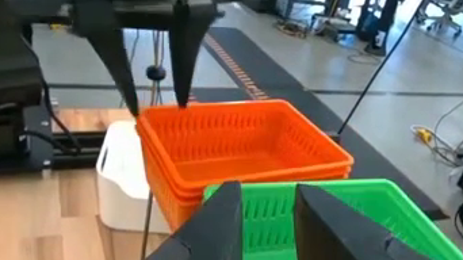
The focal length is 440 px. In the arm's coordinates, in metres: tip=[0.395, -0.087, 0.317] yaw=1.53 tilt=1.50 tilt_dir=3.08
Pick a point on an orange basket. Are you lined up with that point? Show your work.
Orange basket: at (248, 141)
Spot straight below the gripper: below the image
Offset right in the image ≈ 0.029 m
Offset up in the image ≈ 0.292 m
Image right, in the arm's axes = (cos(yaw), sin(yaw)) = (cos(1.53), sin(1.53)) = (0.041, 0.999)
Image up, in the arm's axes = (-sin(yaw), cos(yaw)) = (-0.999, 0.041)
Move = offset right · image right + offset up · image up = 0.029 · (0.041, 0.999) + 0.292 · (-0.999, 0.041) = (-0.291, 0.041) m
New position = tip + move = (0.395, -0.087) + (-0.291, 0.041) = (0.104, -0.046) m
Distance to move = √((-0.291)² + 0.041²) = 0.294 m
Lined up (within 0.02 m)? 0.294 ≥ 0.02, so no
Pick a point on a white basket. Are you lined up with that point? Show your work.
White basket: at (121, 186)
Spot straight below the gripper: below the image
Offset right in the image ≈ -0.097 m
Offset up in the image ≈ 0.339 m
Image right, in the arm's axes = (cos(yaw), sin(yaw)) = (cos(1.53), sin(1.53)) = (0.041, 0.999)
Image up, in the arm's axes = (-sin(yaw), cos(yaw)) = (-0.999, 0.041)
Move = offset right · image right + offset up · image up = -0.097 · (0.041, 0.999) + 0.339 · (-0.999, 0.041) = (-0.343, -0.083) m
New position = tip + move = (0.395, -0.087) + (-0.343, -0.083) = (0.052, -0.170) m
Distance to move = √((-0.343)² + (-0.083)²) = 0.353 m
Lined up (within 0.02 m)? 0.353 ≥ 0.02, so no
